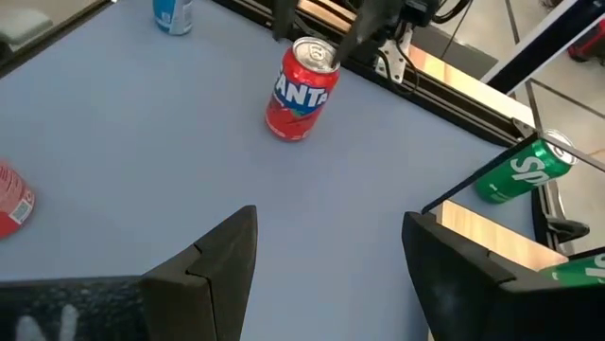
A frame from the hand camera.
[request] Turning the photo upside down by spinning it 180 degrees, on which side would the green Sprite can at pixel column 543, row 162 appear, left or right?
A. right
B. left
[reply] B
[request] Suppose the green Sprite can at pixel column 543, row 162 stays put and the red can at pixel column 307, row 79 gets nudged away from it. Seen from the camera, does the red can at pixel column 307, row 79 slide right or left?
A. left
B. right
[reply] A
